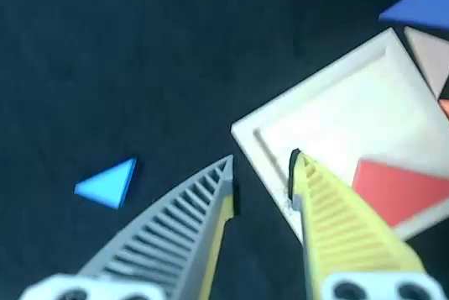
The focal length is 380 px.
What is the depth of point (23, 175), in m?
0.275
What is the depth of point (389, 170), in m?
0.246
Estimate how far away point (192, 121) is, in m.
0.259
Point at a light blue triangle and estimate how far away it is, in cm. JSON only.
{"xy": [107, 182], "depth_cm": 26.4}
